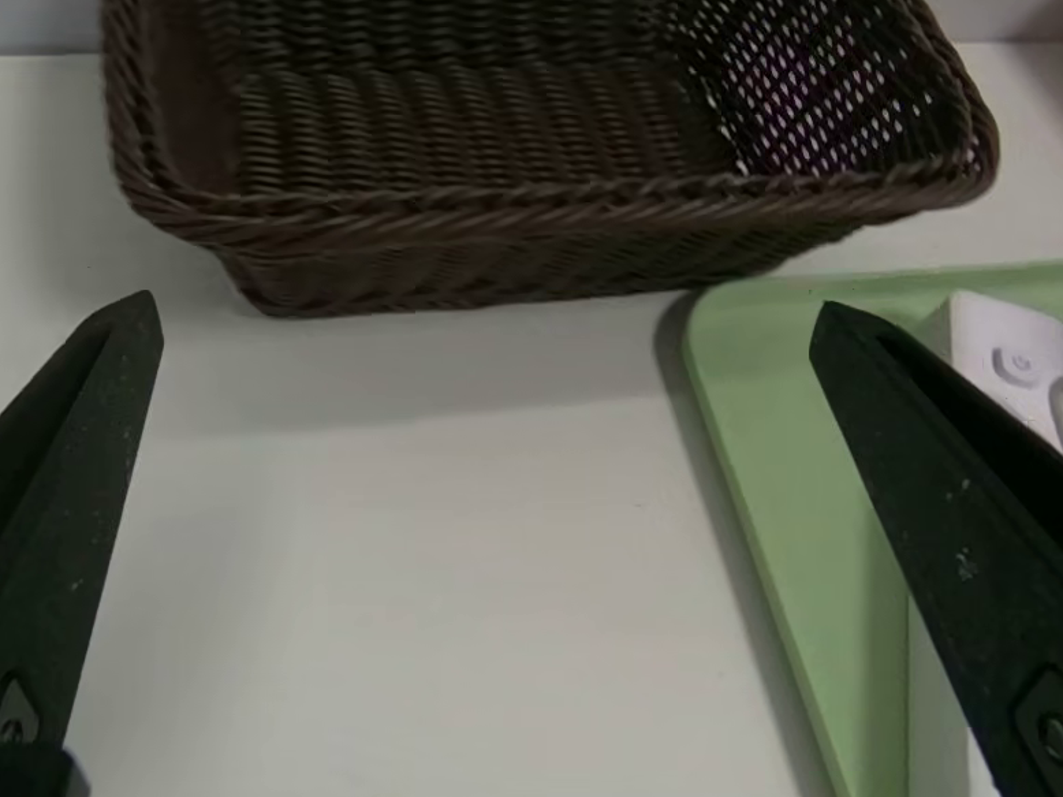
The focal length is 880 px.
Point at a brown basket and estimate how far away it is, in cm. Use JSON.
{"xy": [523, 99], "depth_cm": 41.9}
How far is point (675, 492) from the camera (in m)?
0.33
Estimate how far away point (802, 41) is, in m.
0.38
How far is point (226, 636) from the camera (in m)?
0.29
